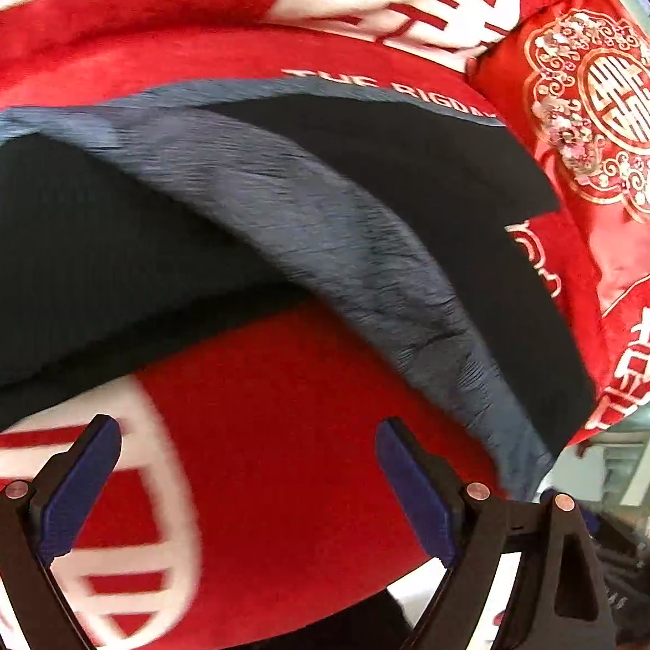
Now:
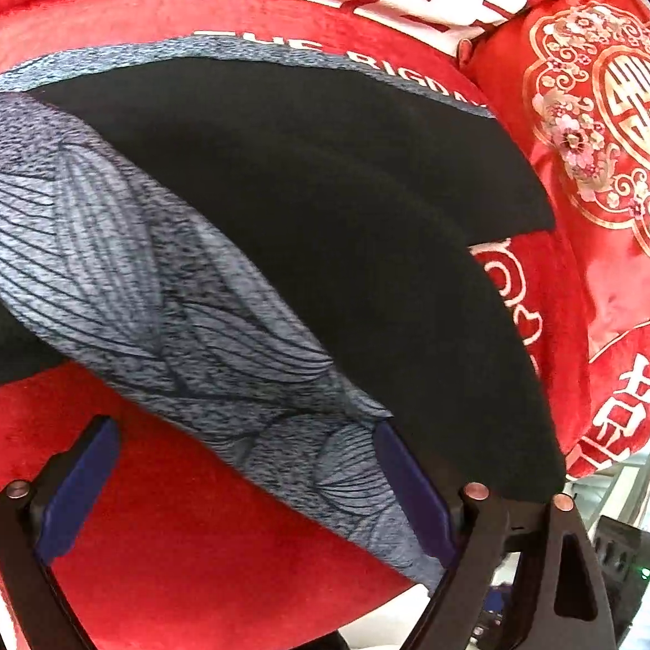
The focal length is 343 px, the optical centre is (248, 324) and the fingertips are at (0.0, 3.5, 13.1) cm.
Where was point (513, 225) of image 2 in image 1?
[529, 210]
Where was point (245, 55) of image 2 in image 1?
[335, 93]
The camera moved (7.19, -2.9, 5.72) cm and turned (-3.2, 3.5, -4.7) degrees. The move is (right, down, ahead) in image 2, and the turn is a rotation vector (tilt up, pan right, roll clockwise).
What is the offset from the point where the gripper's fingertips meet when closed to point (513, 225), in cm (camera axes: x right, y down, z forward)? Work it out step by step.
Match in image 1: (529, 210)
Lens distortion: too large to triangulate
Depth ≈ 19.9 cm
Right of the camera ≈ 20.5 cm
Down from the camera ≈ -7.7 cm
From the fingertips = (right, down, depth) - fingertips = (20.5, -7.7, 19.9) - (0.0, 3.5, 13.1) = (20.5, -11.2, 6.8) cm
Is that point where the fingertips would close? no
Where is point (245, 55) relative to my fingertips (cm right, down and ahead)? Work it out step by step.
Match in image 1: (335, 93)
Lens distortion: too large to triangulate
Depth ≈ 15.4 cm
Right of the camera ≈ -0.2 cm
Down from the camera ≈ -15.6 cm
From the fingertips = (right, down, depth) - fingertips = (-0.2, -15.6, 15.4) - (0.0, 3.5, 13.1) = (-0.2, -19.1, 2.3) cm
Is that point where the fingertips would close? no
